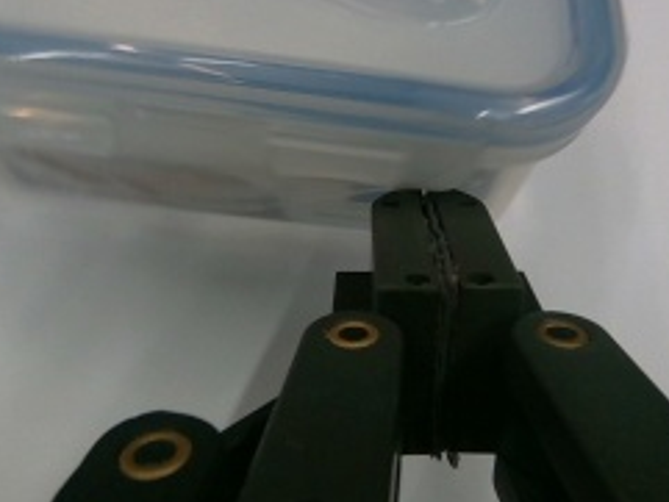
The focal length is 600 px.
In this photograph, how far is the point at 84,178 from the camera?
0.13 m

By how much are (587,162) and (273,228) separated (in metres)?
0.08

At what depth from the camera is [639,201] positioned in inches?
5.34

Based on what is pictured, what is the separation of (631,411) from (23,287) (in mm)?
112

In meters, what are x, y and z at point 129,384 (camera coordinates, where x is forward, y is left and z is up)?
(0.116, 0.038, -0.025)

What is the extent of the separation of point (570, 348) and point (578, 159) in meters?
0.09

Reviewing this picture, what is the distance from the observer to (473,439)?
0.261ft

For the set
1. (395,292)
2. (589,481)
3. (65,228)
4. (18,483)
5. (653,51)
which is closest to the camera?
(589,481)

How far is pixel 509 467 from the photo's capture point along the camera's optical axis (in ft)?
0.25

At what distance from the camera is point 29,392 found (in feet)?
0.38

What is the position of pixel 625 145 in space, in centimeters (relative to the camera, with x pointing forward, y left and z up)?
(14.2, -7.1, 2.6)

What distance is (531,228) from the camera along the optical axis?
0.432 ft

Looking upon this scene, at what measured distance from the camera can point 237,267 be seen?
0.13m

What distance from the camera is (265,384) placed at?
116 millimetres

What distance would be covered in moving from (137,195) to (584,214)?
3.90 inches

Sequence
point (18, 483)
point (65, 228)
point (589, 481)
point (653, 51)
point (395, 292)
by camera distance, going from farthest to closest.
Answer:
1. point (653, 51)
2. point (65, 228)
3. point (18, 483)
4. point (395, 292)
5. point (589, 481)

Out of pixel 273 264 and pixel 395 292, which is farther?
pixel 273 264

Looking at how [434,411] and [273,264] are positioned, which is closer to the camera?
[434,411]

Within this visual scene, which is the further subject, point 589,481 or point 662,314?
point 662,314

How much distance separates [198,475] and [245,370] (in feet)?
0.20

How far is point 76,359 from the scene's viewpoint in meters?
0.12

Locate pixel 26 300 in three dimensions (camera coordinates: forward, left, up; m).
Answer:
(0.122, 0.060, -0.010)
